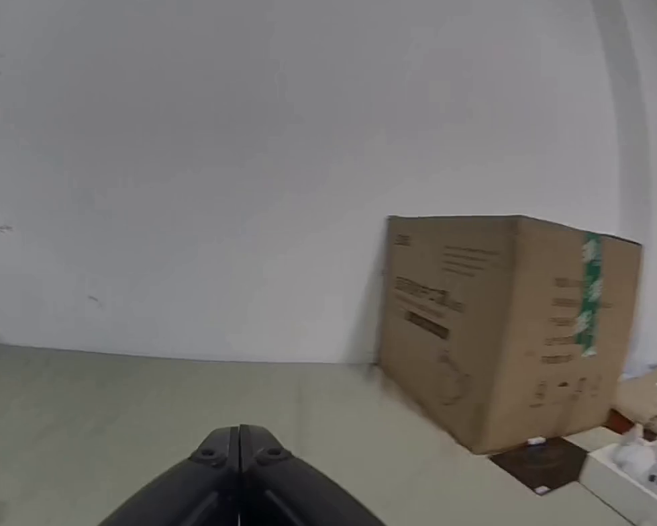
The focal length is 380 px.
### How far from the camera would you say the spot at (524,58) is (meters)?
1.424 meters

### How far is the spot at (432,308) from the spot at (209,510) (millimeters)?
976 millimeters

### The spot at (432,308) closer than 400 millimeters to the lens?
No

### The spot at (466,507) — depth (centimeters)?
54.4 centimeters

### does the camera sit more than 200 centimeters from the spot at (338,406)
No

